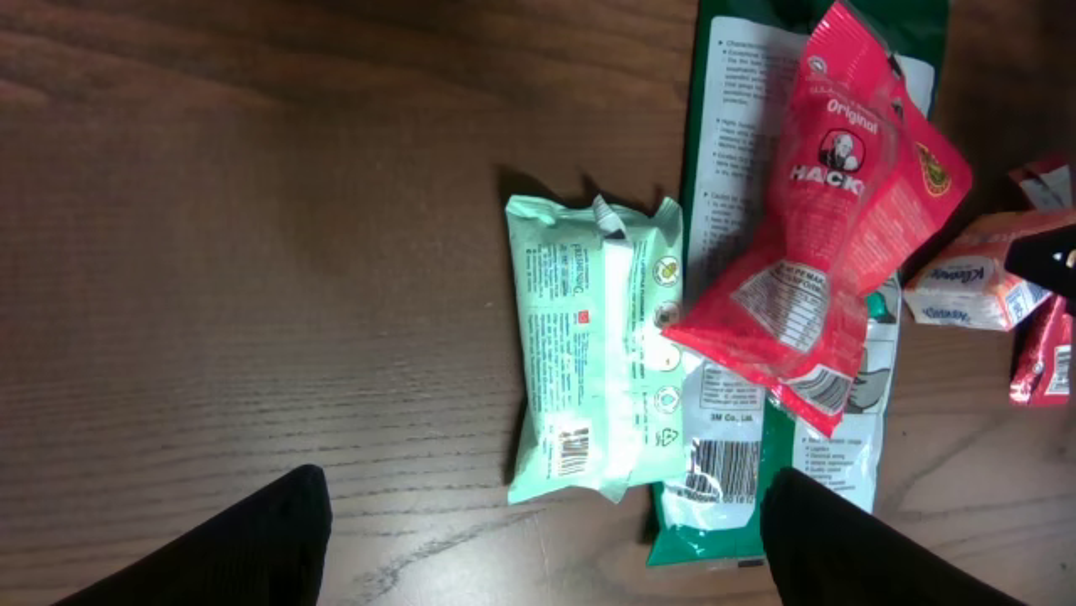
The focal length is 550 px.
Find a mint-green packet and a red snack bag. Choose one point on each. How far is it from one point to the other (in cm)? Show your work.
Mint-green packet: pixel (596, 255), depth ≈ 22.1 cm
Red snack bag: pixel (868, 177), depth ≈ 21.2 cm
Offset in the image plane ≈ 11.0 cm
Depth offset = 22.1 − 21.2 = 0.9 cm
Straight-line distance = √(offset in the image plane² + depth offset²) = √(11.0² + 0.9²) = 11.0 cm
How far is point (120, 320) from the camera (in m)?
0.199
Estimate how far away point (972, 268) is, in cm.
27.8
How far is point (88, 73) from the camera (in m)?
0.188
